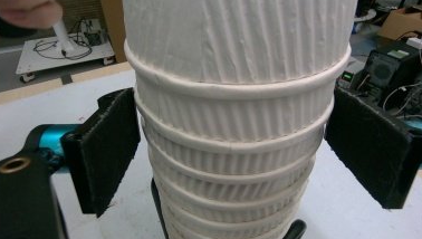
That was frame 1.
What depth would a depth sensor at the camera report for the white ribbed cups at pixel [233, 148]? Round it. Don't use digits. Six centimetres.
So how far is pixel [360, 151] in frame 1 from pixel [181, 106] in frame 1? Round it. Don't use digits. Seven centimetres.
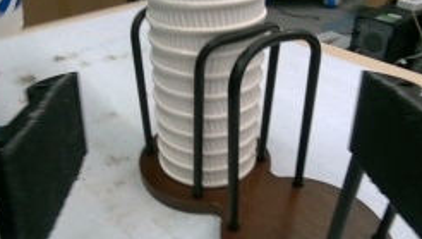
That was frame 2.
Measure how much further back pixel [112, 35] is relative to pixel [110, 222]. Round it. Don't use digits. Thirty-two centimetres.
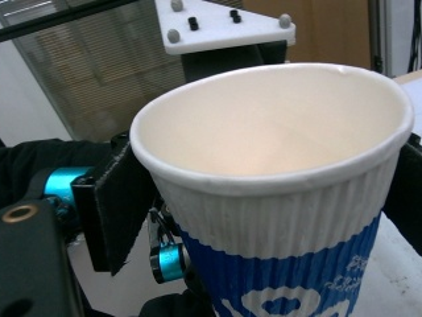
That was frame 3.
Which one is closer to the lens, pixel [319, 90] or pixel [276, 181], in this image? Pixel [276, 181].
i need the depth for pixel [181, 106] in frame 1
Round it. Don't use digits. Six centimetres.
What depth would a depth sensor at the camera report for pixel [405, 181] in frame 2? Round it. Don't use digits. Nine centimetres.
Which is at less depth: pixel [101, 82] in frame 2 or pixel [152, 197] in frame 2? Pixel [152, 197] in frame 2.
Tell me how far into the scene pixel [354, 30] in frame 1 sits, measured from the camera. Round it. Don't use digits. Two hundred sixty-three centimetres.
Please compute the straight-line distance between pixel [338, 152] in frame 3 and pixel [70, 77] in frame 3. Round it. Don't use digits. Two hundred forty-seven centimetres.
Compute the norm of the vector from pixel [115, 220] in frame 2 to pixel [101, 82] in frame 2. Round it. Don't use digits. Twenty-three centimetres.
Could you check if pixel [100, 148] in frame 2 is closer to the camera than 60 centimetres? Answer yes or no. Yes.
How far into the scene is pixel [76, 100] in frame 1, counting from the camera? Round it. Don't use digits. Forty-five centimetres.
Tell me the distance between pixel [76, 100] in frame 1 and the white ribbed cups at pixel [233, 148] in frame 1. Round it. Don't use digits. Forty-seven centimetres.
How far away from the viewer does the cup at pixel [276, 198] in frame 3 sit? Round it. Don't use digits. Five centimetres.
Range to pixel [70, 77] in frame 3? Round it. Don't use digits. Two hundred twenty-three centimetres.
